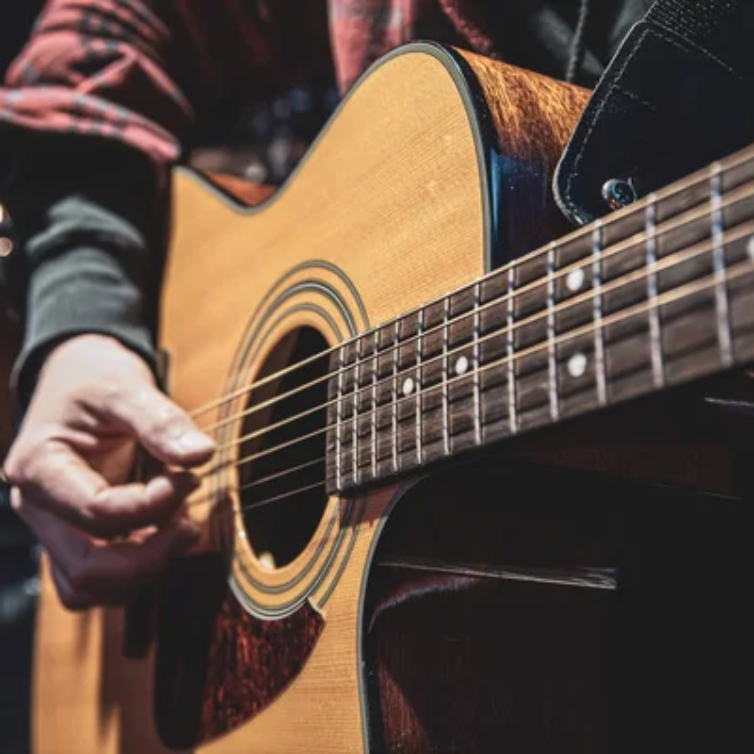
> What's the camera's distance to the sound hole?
~56.6 cm
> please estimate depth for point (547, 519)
~45.5 cm
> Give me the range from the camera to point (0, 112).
~70.6 cm
